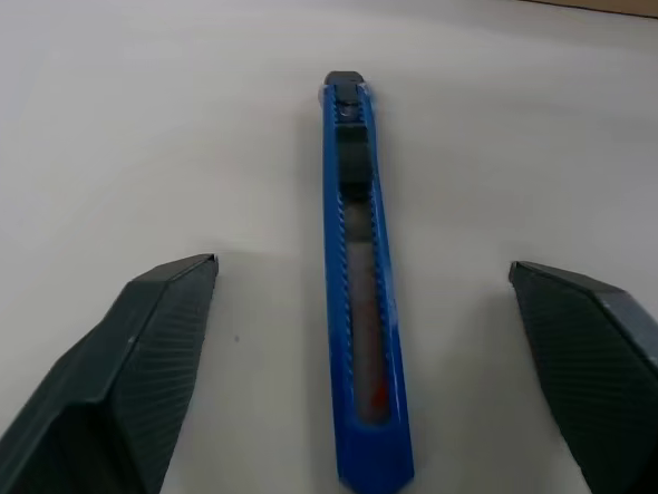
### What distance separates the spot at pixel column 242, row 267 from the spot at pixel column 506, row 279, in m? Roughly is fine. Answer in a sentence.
Measured in 3D, the distance from the spot at pixel column 242, row 267 to the spot at pixel column 506, row 279 is 0.06 m.

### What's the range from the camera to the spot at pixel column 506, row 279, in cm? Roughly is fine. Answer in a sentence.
Along the camera's viewing axis, the spot at pixel column 506, row 279 is 11 cm out.

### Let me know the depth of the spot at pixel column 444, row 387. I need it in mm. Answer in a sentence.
The spot at pixel column 444, row 387 has a depth from the camera of 91 mm.

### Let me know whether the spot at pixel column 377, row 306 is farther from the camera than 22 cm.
No.

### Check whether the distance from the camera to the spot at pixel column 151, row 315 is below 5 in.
Yes.

